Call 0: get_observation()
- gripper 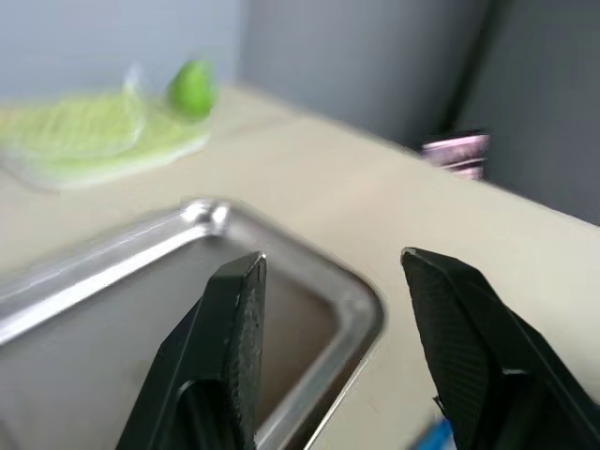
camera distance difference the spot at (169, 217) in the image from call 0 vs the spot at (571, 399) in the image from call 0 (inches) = 11.1
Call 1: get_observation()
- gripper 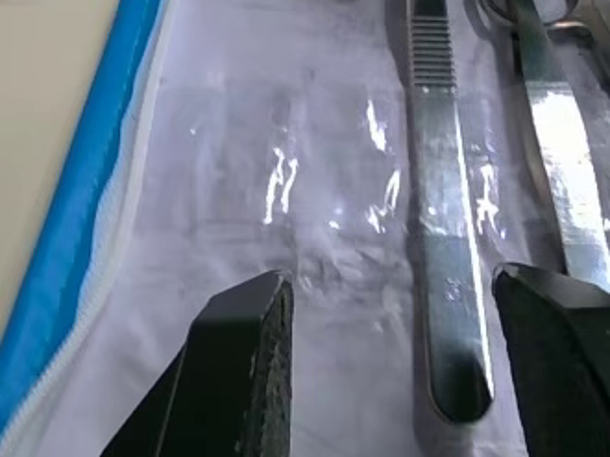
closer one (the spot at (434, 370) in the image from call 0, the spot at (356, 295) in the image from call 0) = spot at (434, 370) in the image from call 0
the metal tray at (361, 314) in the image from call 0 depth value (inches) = 11.1
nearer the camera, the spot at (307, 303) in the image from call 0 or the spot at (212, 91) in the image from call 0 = spot at (307, 303) in the image from call 0
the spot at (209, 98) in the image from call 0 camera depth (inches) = 21.6
